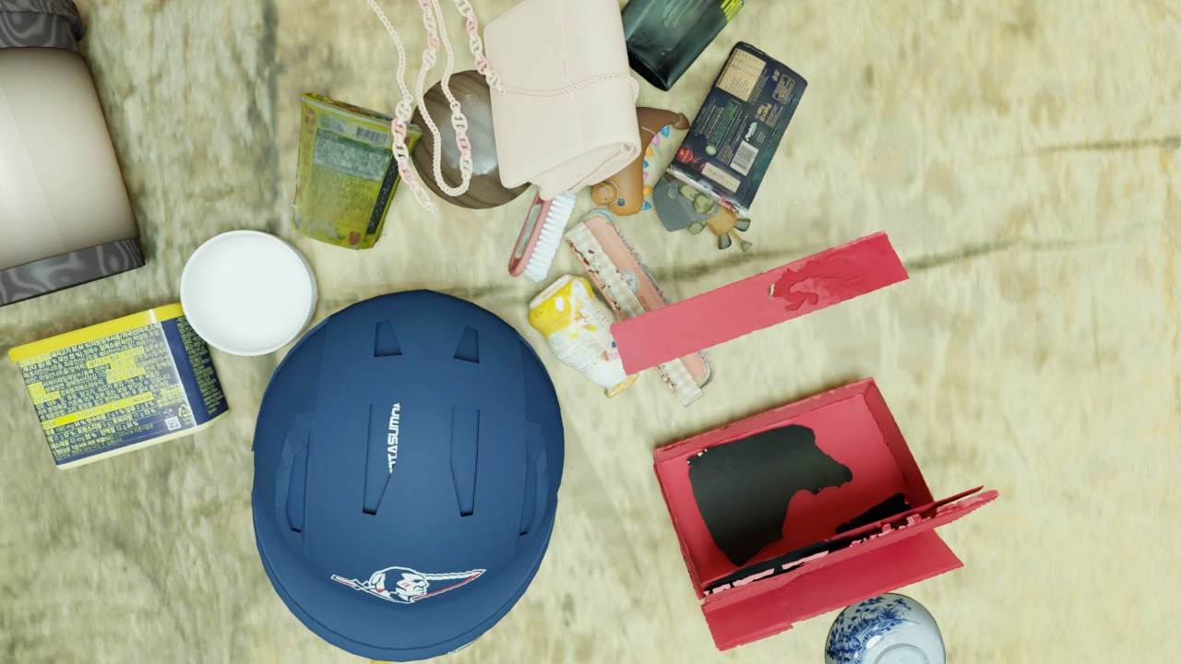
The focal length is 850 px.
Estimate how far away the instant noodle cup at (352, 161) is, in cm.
69.4
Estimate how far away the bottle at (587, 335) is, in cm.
72.4
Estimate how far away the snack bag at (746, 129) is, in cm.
70.9
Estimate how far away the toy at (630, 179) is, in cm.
73.0
